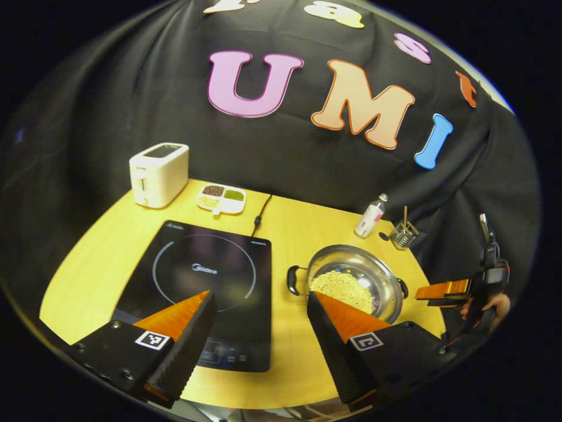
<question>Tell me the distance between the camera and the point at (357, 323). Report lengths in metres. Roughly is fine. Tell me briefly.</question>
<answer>About 0.09 metres.</answer>
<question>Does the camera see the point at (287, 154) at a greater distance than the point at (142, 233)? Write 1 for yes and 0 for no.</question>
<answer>1</answer>
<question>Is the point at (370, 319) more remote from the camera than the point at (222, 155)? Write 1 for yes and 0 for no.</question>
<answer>0</answer>
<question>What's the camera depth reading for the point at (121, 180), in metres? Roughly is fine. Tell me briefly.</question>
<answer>The point at (121, 180) sits about 0.60 metres away.</answer>
